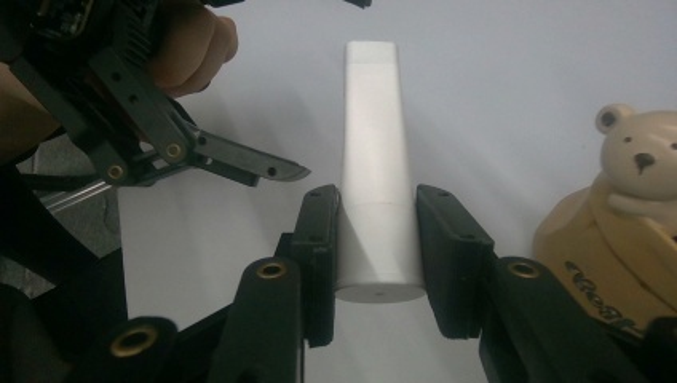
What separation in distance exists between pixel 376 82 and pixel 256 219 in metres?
0.141

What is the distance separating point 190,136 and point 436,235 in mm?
96

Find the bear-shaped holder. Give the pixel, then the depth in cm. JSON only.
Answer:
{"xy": [617, 240], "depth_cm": 11.7}

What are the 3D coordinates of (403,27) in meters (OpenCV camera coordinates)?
(0.057, -0.145, 0.307)

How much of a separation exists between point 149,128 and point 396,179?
94mm

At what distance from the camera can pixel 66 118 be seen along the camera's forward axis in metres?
0.125

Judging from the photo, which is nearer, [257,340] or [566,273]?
[257,340]

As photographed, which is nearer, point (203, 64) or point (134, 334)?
point (134, 334)

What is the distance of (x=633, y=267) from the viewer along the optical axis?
0.375ft

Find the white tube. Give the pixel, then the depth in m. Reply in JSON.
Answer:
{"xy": [376, 169], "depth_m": 0.088}

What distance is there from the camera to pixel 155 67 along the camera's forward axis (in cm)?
16.3

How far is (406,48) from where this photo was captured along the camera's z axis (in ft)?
0.954

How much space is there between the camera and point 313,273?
64 millimetres

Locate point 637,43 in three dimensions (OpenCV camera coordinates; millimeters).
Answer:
(219, -108, 253)

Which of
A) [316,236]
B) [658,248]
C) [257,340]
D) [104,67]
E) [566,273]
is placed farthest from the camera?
[566,273]

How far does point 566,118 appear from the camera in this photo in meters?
0.227

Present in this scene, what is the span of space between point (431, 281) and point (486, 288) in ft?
0.040

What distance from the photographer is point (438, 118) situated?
24.4cm

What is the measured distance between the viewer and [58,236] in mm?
438
